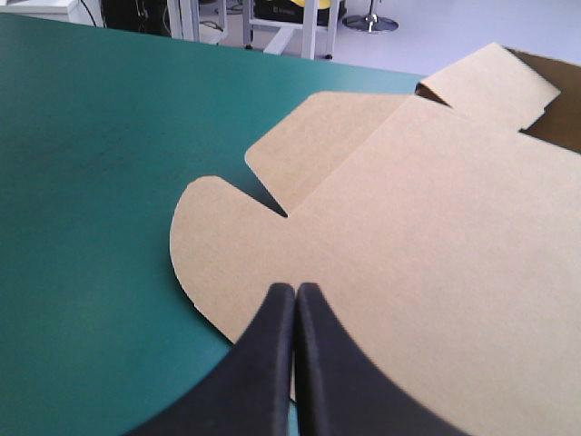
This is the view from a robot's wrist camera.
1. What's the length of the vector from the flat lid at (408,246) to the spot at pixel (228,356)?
0.268 m.
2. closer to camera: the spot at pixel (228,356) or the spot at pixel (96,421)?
The spot at pixel (228,356).
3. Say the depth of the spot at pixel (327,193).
0.375 m.
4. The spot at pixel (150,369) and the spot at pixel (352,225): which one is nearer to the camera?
The spot at pixel (150,369).
